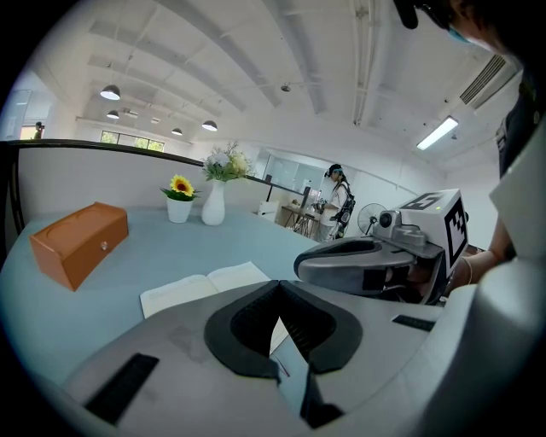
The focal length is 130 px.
1. Can you tell me whether the point at <183, 241> or the point at <245, 117> is closer to the camera?
the point at <183, 241>
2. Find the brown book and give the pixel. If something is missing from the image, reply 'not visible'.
not visible
3. Is a book visible?
yes
